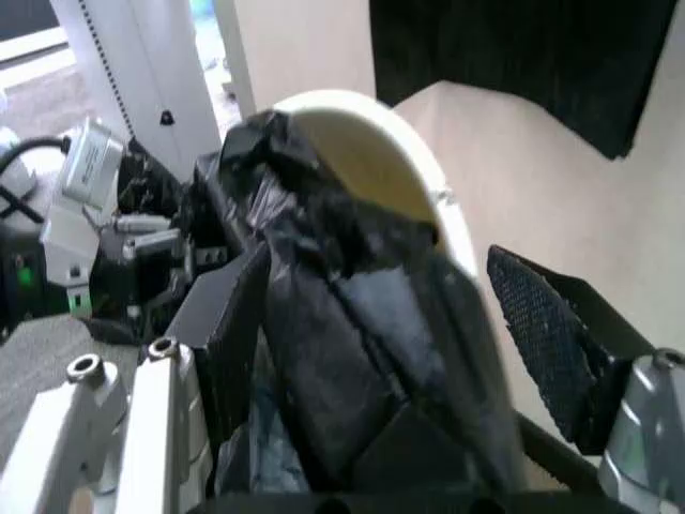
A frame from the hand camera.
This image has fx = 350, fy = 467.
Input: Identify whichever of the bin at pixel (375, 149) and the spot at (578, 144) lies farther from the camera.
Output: the spot at (578, 144)
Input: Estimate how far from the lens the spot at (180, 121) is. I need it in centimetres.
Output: 127.7 centimetres
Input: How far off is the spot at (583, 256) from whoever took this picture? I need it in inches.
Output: 14.8 inches
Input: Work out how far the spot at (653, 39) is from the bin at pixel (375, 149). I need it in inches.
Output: 7.5 inches
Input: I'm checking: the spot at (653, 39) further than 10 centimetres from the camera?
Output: yes
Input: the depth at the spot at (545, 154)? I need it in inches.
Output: 14.4 inches
